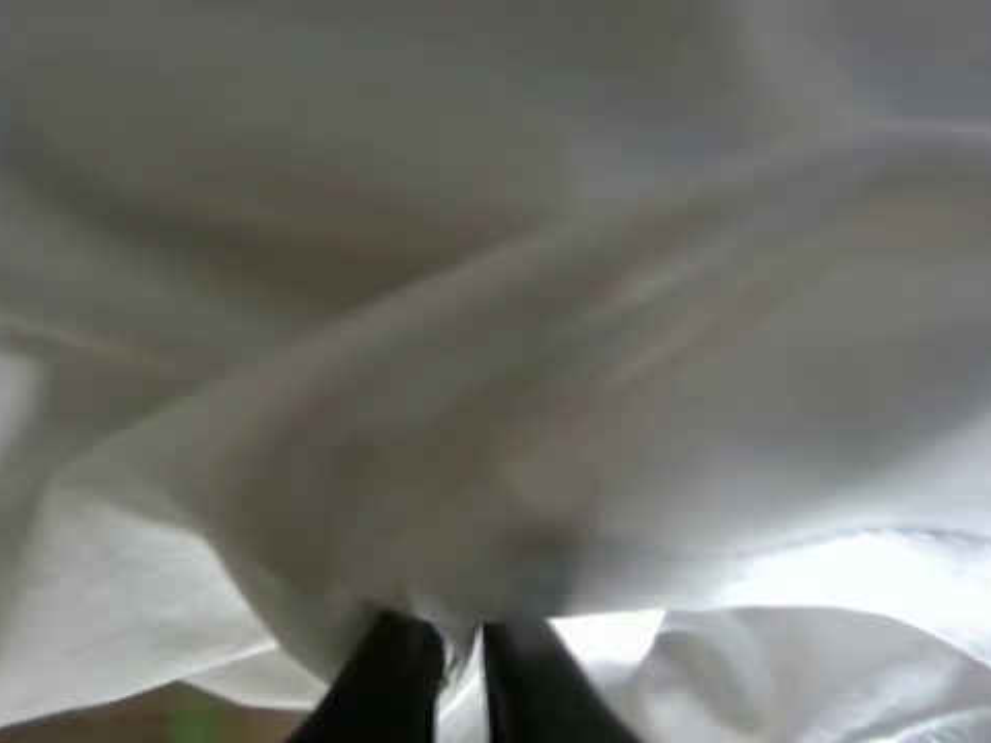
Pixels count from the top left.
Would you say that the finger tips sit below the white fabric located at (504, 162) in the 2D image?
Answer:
Yes.
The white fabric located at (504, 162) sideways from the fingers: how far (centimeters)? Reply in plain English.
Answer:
The off-center distance of the white fabric located at (504, 162) from the gripper centerline is 0.5 cm right.
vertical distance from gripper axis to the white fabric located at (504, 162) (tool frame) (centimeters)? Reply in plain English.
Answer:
Measured in the wrist cam image, the white fabric located at (504, 162)'s vertical distance from the end effector's aim line is 6.1 cm up.
